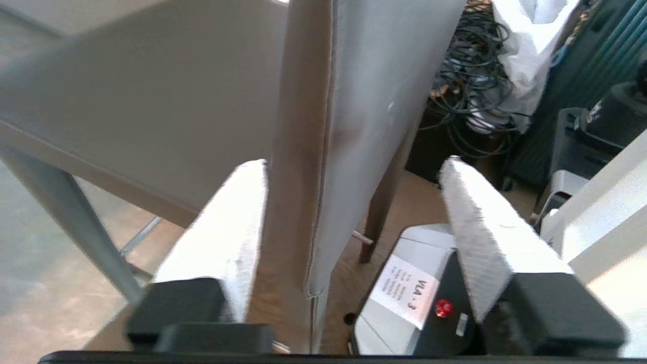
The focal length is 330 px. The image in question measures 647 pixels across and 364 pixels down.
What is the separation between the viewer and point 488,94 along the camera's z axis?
0.833 metres

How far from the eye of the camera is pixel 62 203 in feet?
1.634

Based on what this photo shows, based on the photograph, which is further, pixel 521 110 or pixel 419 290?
pixel 521 110

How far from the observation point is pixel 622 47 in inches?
26.50

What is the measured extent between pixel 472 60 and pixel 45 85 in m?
0.875

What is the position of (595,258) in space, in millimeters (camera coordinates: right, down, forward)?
(247, 66, 297)

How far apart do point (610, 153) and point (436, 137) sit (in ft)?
1.612

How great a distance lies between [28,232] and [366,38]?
110.6cm

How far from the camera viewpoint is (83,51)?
1.396 feet

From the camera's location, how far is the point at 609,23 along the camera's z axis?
2.163ft

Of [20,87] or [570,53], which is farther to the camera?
[570,53]

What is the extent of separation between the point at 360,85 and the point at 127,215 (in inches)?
38.94

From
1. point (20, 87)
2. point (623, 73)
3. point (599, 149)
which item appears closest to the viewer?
point (20, 87)

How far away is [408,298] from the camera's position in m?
0.581

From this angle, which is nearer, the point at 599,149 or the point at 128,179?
the point at 128,179

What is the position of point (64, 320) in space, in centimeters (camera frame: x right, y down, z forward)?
(-58.6, 30.3, 73.3)

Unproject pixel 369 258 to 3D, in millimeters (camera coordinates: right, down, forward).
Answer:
(123, 197, 894)

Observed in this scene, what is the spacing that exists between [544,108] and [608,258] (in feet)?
2.204

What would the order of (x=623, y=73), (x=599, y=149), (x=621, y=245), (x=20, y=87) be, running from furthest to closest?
(x=623, y=73) > (x=599, y=149) > (x=20, y=87) > (x=621, y=245)

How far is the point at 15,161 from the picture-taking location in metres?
0.423

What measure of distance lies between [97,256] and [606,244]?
747 mm

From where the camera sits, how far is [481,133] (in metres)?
0.861

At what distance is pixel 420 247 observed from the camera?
2.113 feet
